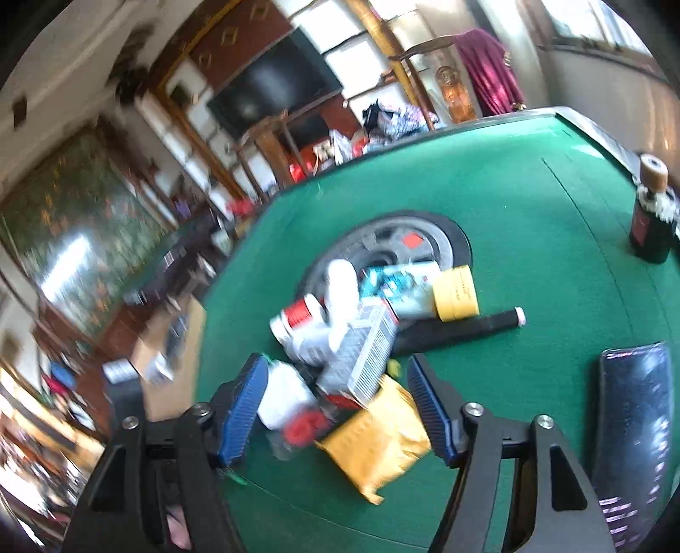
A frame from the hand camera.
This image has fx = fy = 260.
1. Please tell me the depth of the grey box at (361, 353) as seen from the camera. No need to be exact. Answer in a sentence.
The grey box at (361, 353) sits about 180 mm away.
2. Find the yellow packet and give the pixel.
(378, 443)
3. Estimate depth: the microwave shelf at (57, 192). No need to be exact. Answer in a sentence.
I can't spot any microwave shelf.
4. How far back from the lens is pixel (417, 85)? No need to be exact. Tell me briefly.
Roughly 1436 mm from the viewpoint.
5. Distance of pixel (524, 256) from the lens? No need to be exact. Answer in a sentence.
I'd estimate 205 mm.
